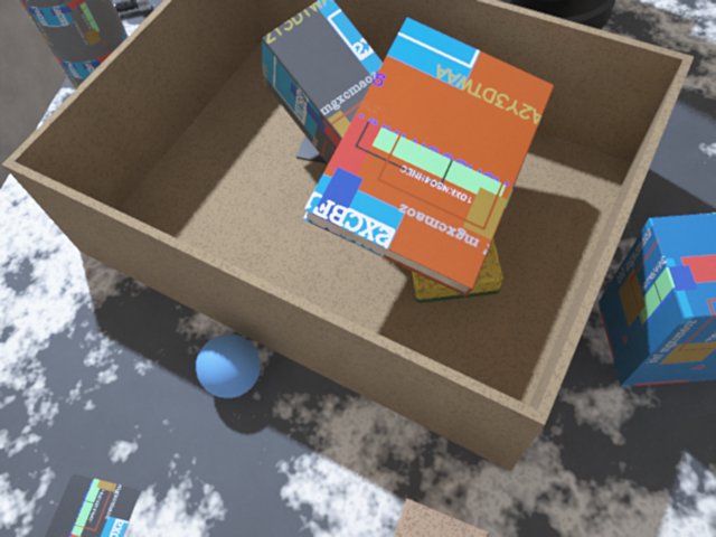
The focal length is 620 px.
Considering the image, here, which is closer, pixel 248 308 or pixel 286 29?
pixel 248 308

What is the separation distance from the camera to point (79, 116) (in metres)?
0.48

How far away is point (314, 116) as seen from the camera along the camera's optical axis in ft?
1.56

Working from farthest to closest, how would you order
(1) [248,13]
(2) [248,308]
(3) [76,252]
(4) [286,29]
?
1. (1) [248,13]
2. (3) [76,252]
3. (4) [286,29]
4. (2) [248,308]

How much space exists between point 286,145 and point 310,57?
135 millimetres

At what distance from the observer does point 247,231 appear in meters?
0.54

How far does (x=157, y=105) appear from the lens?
1.812 ft

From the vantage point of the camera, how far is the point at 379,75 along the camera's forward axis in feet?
1.50

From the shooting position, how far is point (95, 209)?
16.41 inches

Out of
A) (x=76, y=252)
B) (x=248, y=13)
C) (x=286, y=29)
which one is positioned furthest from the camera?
(x=248, y=13)

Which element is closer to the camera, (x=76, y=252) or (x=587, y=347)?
(x=587, y=347)

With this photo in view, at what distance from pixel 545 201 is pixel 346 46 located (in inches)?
8.40

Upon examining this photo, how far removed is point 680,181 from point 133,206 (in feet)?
1.58

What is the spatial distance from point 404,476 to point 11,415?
0.30 m

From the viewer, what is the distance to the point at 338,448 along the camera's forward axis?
448 mm

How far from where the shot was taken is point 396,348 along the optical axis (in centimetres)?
35.4

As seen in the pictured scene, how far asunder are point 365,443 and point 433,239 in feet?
0.51

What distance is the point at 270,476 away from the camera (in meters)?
0.44

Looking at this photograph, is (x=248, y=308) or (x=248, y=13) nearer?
(x=248, y=308)

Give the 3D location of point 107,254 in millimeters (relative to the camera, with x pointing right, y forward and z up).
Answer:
(-202, 503, 11)

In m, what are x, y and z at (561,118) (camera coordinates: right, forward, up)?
(0.178, 0.547, 0.132)

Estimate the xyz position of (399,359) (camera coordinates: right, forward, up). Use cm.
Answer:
(2.4, 35.8, -5.2)

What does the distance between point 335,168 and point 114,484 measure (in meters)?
0.27
